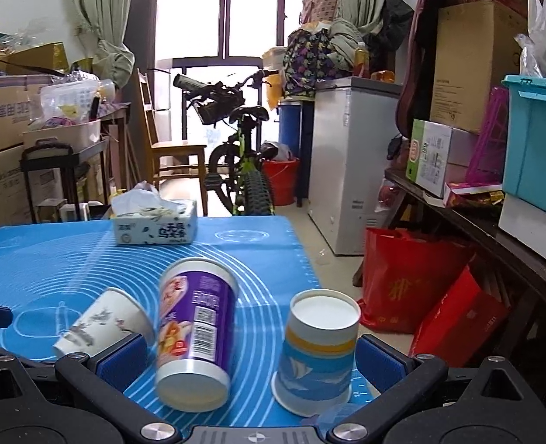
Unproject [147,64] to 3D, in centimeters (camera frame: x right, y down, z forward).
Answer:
(-86.4, -114.5, 202.2)

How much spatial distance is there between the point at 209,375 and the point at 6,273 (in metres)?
0.433

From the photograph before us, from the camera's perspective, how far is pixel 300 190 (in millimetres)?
2141

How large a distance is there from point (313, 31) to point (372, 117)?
0.935 metres

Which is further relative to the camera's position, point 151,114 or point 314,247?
point 151,114

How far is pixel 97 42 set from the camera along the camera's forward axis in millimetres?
1551

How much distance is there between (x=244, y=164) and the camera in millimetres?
1137

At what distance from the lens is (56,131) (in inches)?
29.85

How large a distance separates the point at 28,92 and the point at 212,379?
1.108 metres

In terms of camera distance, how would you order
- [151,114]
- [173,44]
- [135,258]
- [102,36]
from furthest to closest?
1. [173,44]
2. [151,114]
3. [102,36]
4. [135,258]

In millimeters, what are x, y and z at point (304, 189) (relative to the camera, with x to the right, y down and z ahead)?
(205, -212, 2117)

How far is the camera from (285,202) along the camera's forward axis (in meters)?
2.196

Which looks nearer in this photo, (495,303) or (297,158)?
(495,303)

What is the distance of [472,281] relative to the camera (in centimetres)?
65.8

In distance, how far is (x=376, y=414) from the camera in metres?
0.059

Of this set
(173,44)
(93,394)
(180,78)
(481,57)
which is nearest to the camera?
(93,394)

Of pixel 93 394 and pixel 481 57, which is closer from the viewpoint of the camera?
pixel 93 394

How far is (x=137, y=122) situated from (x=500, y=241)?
190.7 cm

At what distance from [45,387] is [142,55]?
2436 millimetres

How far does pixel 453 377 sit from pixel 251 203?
2.319 feet

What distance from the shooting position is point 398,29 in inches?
62.51

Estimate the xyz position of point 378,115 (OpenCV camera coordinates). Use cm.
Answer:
(45.0, -46.1, 129.9)

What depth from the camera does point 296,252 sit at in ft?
1.676
